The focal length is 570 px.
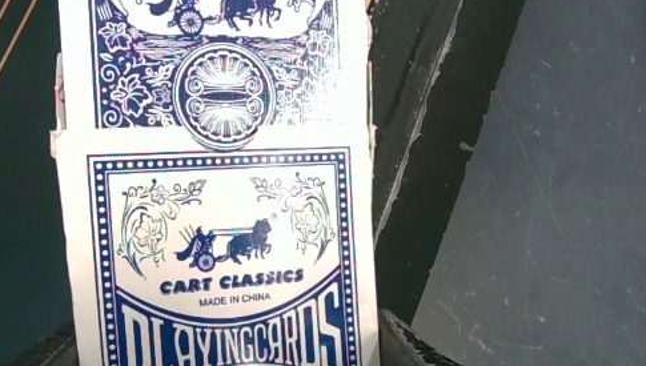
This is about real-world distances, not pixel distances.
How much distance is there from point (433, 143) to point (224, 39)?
323mm

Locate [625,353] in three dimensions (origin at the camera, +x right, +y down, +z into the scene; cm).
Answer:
(23.8, 13.6, 46.4)

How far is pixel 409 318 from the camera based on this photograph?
1.309 ft

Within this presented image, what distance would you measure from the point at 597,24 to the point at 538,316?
0.243 m

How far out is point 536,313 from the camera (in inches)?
17.26

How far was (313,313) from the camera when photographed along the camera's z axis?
119 millimetres

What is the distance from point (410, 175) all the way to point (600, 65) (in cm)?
19.9

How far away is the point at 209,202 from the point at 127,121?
2.2cm

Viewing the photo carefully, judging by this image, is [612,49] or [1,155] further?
[612,49]

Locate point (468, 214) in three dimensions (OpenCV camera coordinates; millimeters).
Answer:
(105, 24, 428)

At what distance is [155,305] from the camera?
108 mm

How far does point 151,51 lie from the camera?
0.111m

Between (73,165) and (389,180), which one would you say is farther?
(389,180)

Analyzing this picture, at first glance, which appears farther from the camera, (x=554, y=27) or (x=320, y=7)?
(x=554, y=27)

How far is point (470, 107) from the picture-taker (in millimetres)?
440

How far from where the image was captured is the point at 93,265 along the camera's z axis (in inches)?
4.11

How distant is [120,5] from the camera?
110 mm

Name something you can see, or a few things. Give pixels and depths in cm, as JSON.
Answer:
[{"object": "pack", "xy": [225, 338], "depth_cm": 11.2}]
